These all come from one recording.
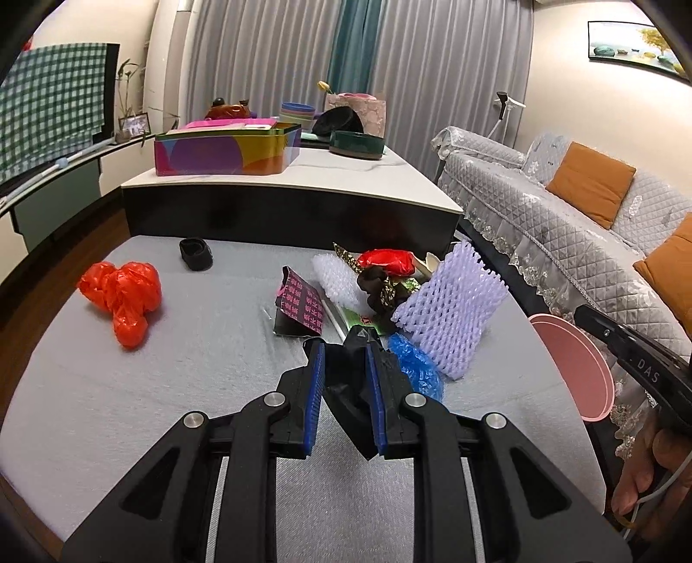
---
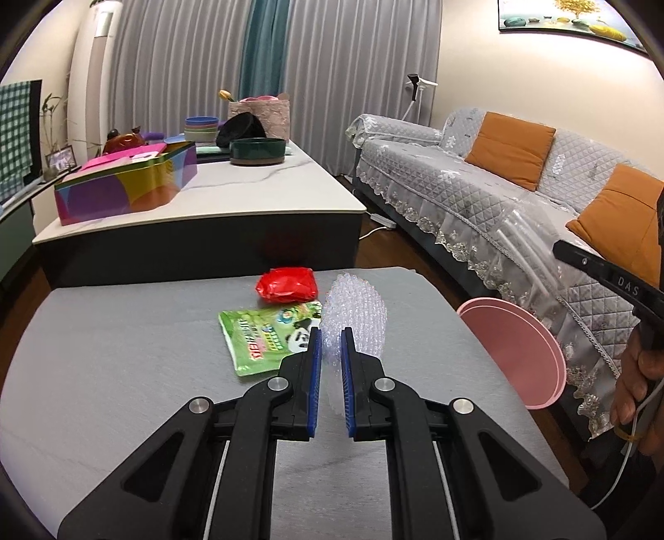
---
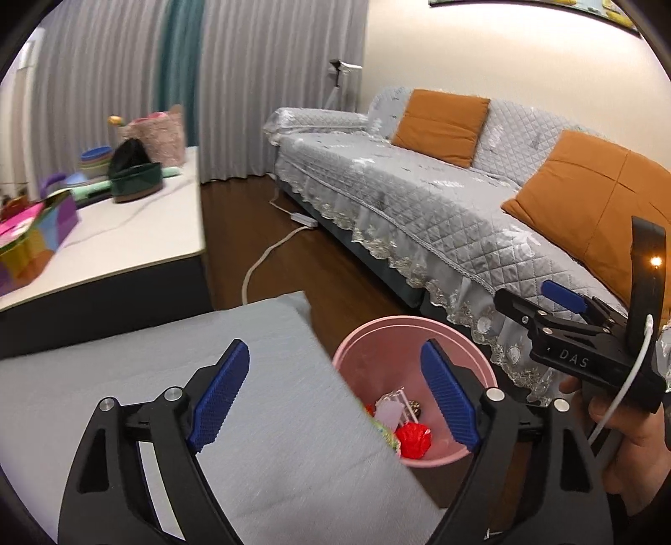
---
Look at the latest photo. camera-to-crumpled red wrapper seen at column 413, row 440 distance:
392 millimetres
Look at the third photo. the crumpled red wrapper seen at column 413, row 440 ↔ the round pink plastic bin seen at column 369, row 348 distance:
208 millimetres
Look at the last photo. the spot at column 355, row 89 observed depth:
1903 millimetres
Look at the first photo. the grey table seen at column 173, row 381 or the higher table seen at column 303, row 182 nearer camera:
The grey table
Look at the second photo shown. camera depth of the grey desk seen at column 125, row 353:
214 millimetres
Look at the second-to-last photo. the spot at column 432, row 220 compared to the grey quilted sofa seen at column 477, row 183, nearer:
The grey quilted sofa seen at column 477, row 183
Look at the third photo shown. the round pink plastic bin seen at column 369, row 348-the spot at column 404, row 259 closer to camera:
The round pink plastic bin seen at column 369, row 348
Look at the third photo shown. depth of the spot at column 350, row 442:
213 millimetres
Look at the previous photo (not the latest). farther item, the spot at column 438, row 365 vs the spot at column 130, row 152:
The spot at column 130, row 152
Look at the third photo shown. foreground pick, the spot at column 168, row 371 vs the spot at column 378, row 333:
The spot at column 168, row 371
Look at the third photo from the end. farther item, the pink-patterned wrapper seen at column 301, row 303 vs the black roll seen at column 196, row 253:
The black roll
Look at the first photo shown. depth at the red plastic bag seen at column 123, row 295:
194 millimetres
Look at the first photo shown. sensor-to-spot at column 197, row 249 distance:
343 millimetres
